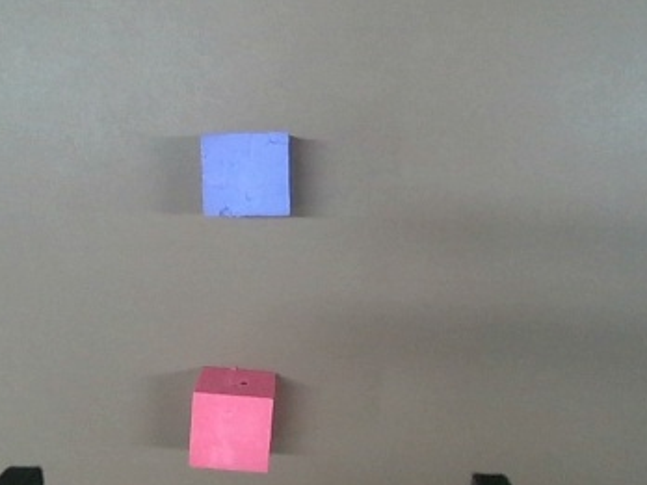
Would you say the spot at (136, 170) sits under 35 cm away from the camera? (yes/no)
no
How far does the camera sit from the spot at (398, 15)? No need to be exact.
56 cm
How far does the camera sit from the spot at (192, 227)? No need to be exact.
57 cm
From where this photo was taken, how far away is the spot at (318, 459)? No need to be exact.
60 cm
I need the actual distance from the spot at (398, 15) to the spot at (192, 227), not the on-screen one. No need to be exact.
23 cm
